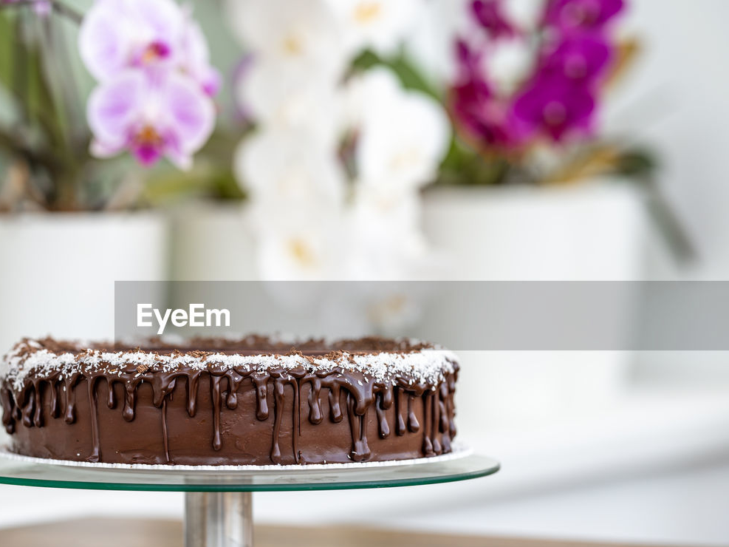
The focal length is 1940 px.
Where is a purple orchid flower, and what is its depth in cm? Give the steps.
Location: (150, 117)
Edge pixels: (86, 114), (213, 120)
Span in the image = √((213 − 86)² + (120 − 114)²) = 127 px
Actual span ≈ 7.8 cm
Distance = focal length × actual span / span in the image = 1940 × 7.8 / 127 = 119.1 cm
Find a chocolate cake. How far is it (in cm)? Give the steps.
Location: (228, 401)
Edge pixels: (1, 401), (451, 401)
Span in the image = 451 − 1 = 450 px
Actual span ≈ 23.1 cm
Distance = focal length × actual span / span in the image = 1940 × 23.1 / 450 = 99.6 cm
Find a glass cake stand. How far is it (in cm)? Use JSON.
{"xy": [218, 521], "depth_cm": 103.9}
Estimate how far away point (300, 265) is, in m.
1.530
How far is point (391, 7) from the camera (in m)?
1.492
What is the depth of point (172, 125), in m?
1.201
